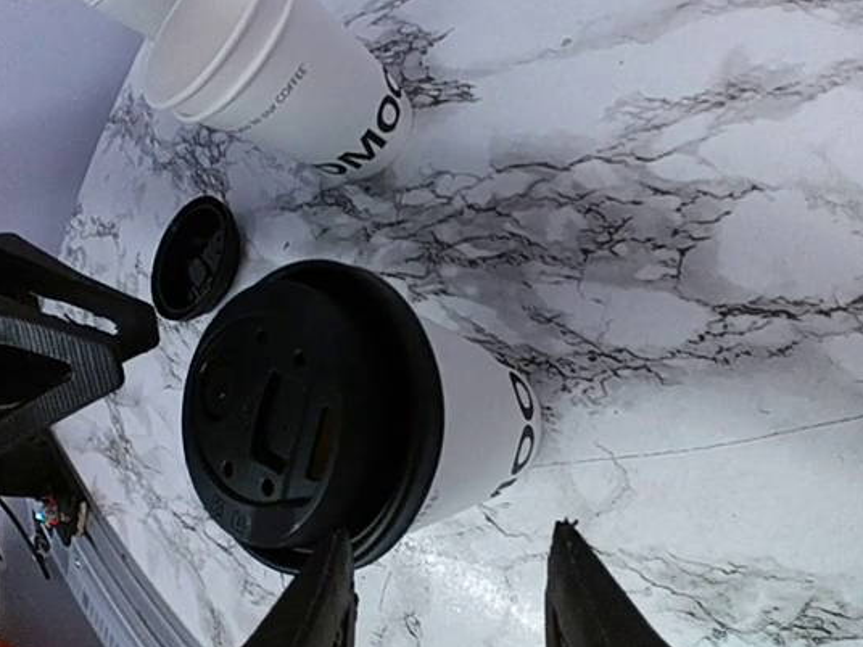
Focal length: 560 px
forward gap from fingertips along the tool axis to the black lid at (197, 255) = 11.3 inches
tool-frame move to the cup at (340, 412) = Left 1.0 inches, then up 0.3 inches, then forward 1.3 inches
required lateral move for the black lid at (197, 255) = Left
